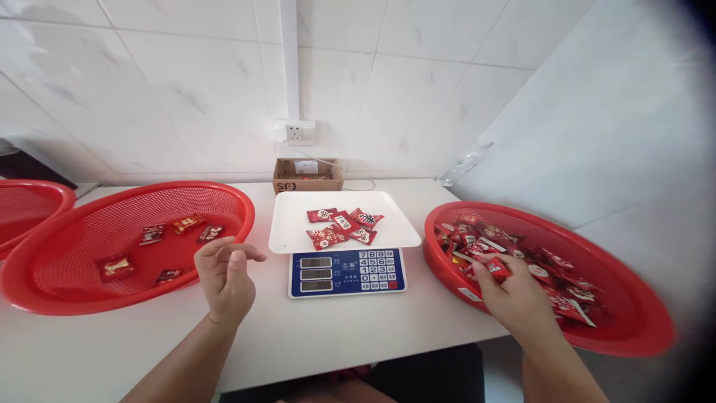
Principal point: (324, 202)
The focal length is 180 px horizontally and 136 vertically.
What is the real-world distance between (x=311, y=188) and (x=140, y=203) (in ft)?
1.453

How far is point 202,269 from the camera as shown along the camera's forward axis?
0.652 ft

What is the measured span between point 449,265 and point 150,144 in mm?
797

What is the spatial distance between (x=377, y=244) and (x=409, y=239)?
0.067 meters

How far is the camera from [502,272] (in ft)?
0.789

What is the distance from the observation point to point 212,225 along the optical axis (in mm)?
455

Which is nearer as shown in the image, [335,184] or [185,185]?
[185,185]

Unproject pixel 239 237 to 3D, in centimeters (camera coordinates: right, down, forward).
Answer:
(-15.5, 8.4, 32.2)

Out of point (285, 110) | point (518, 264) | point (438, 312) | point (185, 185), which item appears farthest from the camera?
point (285, 110)

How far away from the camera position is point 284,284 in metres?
0.326

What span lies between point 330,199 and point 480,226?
384 mm

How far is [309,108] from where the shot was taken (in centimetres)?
47.1

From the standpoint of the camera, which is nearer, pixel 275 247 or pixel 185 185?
pixel 275 247

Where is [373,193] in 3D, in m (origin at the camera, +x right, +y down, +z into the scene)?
(0.131, -0.031, 0.473)

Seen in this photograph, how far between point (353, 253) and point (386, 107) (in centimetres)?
52.8

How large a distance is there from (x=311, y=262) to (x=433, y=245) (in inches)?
9.25

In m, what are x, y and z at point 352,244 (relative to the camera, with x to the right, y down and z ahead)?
(0.052, 0.105, 0.335)

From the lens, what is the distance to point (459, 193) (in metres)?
0.687

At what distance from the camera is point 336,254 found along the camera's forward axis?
13.71 inches

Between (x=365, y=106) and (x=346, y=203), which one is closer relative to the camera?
(x=346, y=203)

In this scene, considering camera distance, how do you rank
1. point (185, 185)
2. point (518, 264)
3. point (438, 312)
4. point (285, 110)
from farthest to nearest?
1. point (285, 110)
2. point (185, 185)
3. point (438, 312)
4. point (518, 264)

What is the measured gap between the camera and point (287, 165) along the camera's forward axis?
60.2 centimetres

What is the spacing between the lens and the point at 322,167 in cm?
62.5
